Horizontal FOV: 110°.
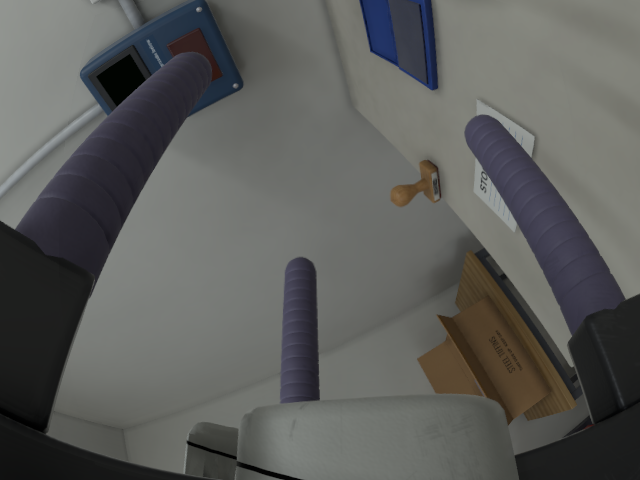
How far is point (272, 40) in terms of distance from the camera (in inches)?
20.08

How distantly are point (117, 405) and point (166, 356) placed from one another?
617mm

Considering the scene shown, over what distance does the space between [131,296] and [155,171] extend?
16.74 inches

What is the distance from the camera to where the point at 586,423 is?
0.991 m

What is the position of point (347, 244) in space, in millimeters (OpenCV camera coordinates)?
(85, 14, 1028)

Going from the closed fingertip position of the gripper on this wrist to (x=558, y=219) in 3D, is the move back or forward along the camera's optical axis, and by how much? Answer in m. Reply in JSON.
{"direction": "back", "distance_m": 0.064}

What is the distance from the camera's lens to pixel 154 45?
1.241 ft

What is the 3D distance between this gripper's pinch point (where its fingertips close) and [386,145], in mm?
702

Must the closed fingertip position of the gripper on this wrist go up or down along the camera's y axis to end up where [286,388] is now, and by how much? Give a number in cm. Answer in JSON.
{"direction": "down", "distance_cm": 9.4}

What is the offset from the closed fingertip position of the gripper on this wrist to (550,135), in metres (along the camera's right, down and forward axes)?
(0.177, -0.049, 0.072)

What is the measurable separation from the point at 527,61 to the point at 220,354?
1.348 metres

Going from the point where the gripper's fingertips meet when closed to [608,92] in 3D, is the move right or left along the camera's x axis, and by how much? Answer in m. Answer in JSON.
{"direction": "right", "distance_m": 0.175}

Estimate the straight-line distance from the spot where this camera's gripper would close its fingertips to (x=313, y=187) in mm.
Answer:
676

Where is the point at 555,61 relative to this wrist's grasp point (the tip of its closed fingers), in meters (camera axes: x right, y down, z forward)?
(0.159, -0.090, 0.028)

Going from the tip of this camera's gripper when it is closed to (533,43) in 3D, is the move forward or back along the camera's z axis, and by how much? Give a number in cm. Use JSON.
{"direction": "forward", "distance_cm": 3.8}

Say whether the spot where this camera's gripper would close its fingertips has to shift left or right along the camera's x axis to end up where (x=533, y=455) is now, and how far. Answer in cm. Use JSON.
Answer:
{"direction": "right", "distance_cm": 3.3}

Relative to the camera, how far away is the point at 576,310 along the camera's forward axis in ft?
0.198

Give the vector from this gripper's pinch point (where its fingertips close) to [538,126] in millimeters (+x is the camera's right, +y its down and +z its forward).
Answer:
(173, -58, 80)

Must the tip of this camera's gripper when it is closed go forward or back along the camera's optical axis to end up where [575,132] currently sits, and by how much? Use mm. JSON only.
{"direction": "forward", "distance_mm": 44}

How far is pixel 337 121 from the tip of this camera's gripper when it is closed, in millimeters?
597
